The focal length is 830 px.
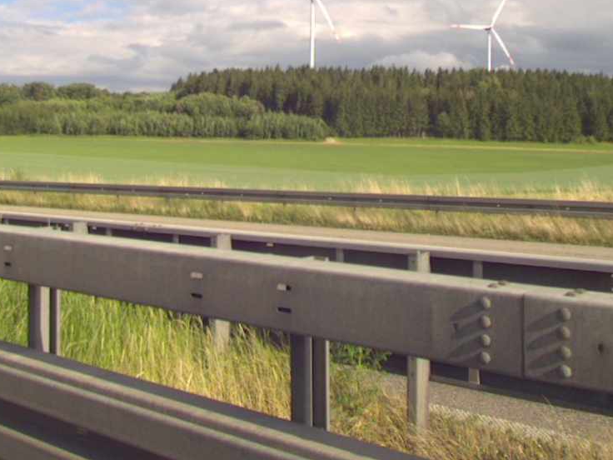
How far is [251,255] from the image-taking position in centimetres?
1337

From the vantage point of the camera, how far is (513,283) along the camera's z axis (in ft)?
34.9

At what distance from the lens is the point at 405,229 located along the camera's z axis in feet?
57.5

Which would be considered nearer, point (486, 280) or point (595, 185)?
point (486, 280)

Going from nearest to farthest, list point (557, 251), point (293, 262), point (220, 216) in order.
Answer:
point (293, 262), point (557, 251), point (220, 216)

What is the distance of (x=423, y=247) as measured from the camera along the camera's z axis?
47.0 ft

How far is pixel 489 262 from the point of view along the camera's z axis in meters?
12.6

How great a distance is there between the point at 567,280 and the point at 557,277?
0.57ft

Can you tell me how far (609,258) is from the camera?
511 inches

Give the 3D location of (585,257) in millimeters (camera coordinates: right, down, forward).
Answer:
(4155, 363, 13072)

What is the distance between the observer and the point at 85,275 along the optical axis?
1126 centimetres

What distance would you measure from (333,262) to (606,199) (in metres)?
6.45

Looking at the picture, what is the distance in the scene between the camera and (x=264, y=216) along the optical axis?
19854 mm

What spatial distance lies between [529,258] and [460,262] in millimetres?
1161

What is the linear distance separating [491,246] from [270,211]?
6528 millimetres

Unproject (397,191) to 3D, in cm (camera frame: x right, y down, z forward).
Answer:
(202, -88, 1899)

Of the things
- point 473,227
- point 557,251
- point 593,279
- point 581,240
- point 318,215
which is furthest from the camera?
point 318,215

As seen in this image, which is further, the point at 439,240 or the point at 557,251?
the point at 439,240

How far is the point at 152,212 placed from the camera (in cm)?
2205

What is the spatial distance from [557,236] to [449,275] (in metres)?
5.21

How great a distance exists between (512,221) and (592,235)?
59.7 inches

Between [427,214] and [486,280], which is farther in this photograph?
[427,214]

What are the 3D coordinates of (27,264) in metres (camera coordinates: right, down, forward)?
(-4.14, 0.50, 12.11)
